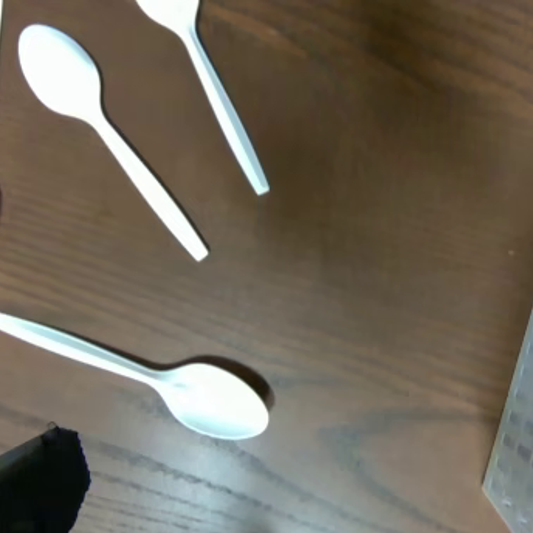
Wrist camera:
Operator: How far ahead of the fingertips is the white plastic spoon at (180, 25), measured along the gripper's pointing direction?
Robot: approximately 25.3 centimeters
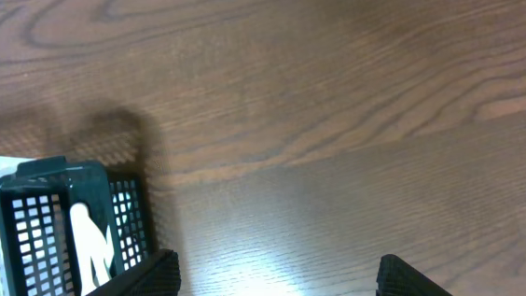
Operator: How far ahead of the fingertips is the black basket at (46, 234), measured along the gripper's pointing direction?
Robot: approximately 21.7 centimeters
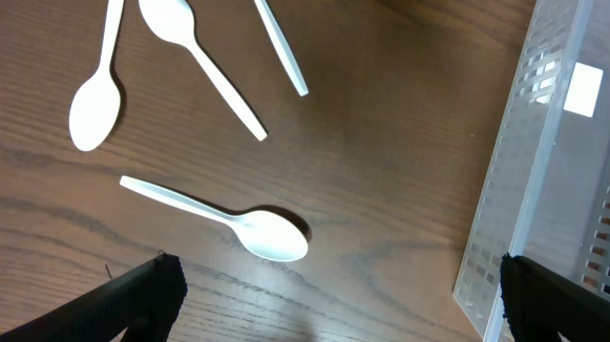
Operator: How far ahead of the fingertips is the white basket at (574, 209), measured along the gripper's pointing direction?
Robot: approximately 18.2 centimeters
